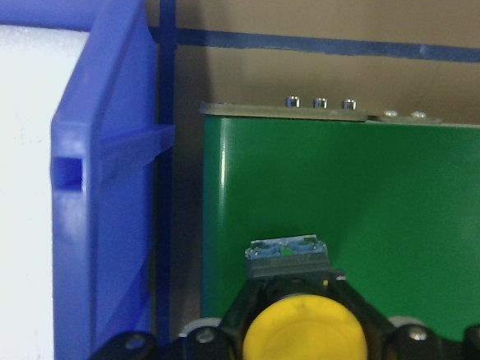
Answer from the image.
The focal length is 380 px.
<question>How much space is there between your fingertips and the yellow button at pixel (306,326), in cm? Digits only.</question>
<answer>3.7</answer>
